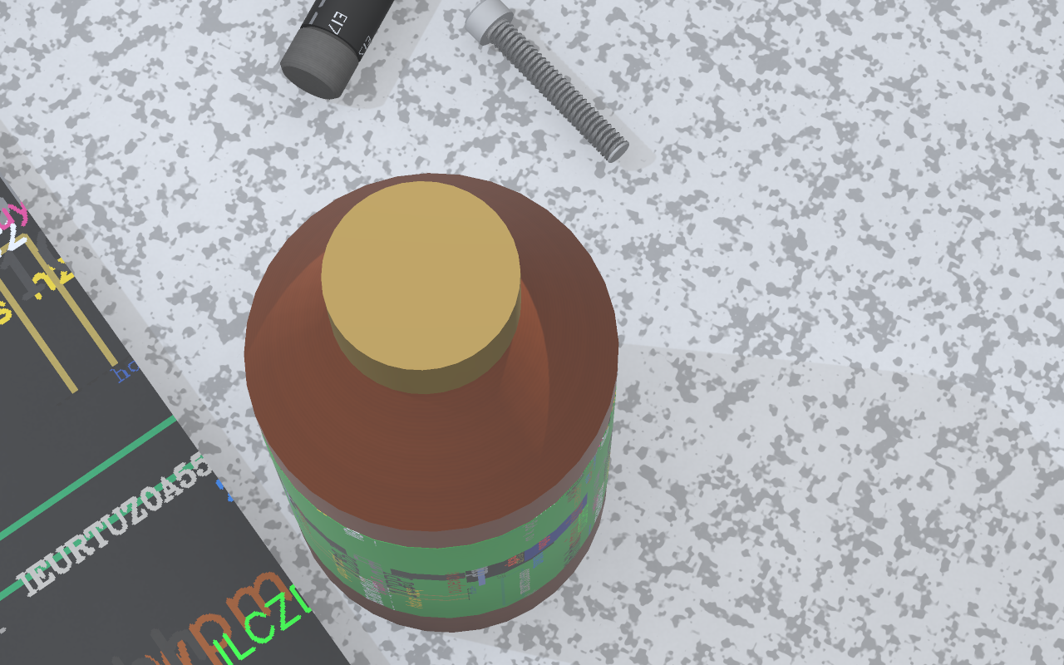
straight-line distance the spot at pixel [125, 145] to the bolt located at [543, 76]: 0.086 m
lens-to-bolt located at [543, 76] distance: 0.528 m
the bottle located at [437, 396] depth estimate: 0.402 m
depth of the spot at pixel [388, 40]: 0.537 m
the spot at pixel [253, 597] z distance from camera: 0.491 m
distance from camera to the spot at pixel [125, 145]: 0.531 m
